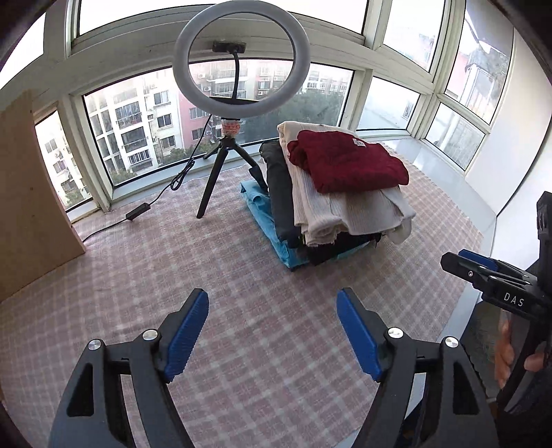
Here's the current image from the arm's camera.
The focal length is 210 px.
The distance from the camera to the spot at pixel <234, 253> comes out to 41 cm.
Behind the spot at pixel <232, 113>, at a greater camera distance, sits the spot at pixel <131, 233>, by 6 cm.
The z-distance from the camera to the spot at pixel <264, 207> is 41 cm.
